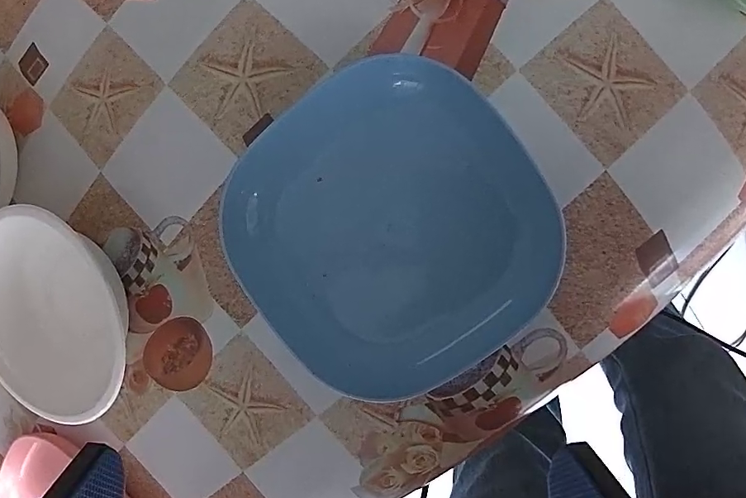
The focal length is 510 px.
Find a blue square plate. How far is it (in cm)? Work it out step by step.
Location: (391, 229)
Opposite edges: (297, 101), (484, 356)
Span in pixels = √((484 − 297)² + (356 − 101)²) = 316 px
True span ≈ 13.7 cm
Distance = focal length × true span ÷ span in pixels = 510 × 13.7 ÷ 316 = 22.1 cm
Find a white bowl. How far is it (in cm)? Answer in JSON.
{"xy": [47, 311], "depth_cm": 27.2}
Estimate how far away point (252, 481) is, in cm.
27.7
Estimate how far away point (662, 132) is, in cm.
18.7
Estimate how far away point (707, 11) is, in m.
0.165
